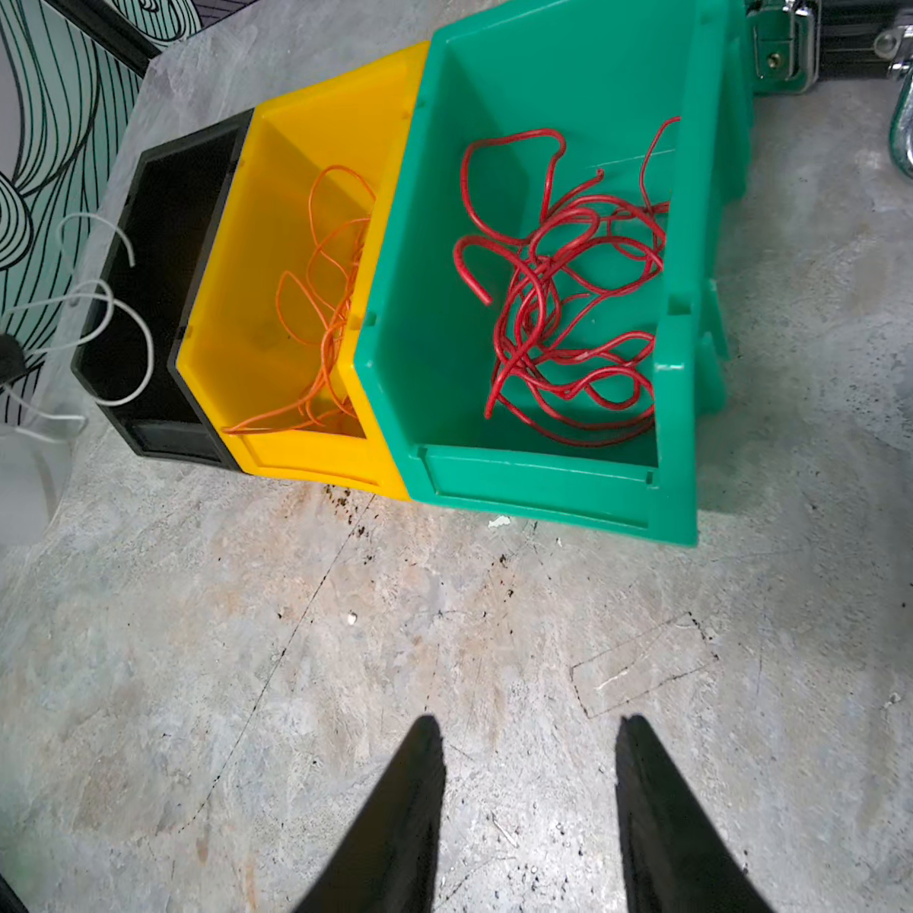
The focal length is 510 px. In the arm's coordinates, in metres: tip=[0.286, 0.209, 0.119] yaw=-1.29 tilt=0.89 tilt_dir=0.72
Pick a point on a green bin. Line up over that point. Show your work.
Green bin: pixel (588, 68)
Going straight down, the gripper lands at: (660, 685)
Gap right in the image: about 0.003 m
Gap up in the image: about 0.217 m
Image right, in the arm's axes = (cos(yaw), sin(yaw)) = (cos(-1.29), sin(-1.29)) = (0.277, -0.961)
Image up, in the arm's axes = (-sin(yaw), cos(yaw)) = (0.961, 0.277)
Move = gap right * image right + gap up * image up = 0.003 * (0.277, -0.961) + 0.217 * (0.961, 0.277) = (0.209, 0.057) m
Target = tip + move = (0.286, 0.209) + (0.209, 0.057) = (0.495, 0.266) m
Length of the move = sqrt(0.209^2 + 0.057^2) = 0.217 m
Lined up before the move (within 0.02 m)? 0.217 >= 0.02, so no
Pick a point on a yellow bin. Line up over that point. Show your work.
Yellow bin: pixel (248, 369)
Going straight down, the gripper lands at: (660, 685)
Gap right in the image: about -0.189 m
Gap up in the image: about 0.139 m
Image right, in the arm's axes = (cos(yaw), sin(yaw)) = (cos(-1.29), sin(-1.29)) = (0.277, -0.961)
Image up, in the arm's axes = (-sin(yaw), cos(yaw)) = (0.961, 0.277)
Move = gap right * image right + gap up * image up = -0.189 * (0.277, -0.961) + 0.139 * (0.961, 0.277) = (0.081, 0.220) m
Target = tip + move = (0.286, 0.209) + (0.081, 0.220) = (0.367, 0.429) m
Length of the move = sqrt(0.081^2 + 0.220^2) = 0.234 m
Lined up before the move (within 0.02 m)? 0.234 >= 0.02, so no
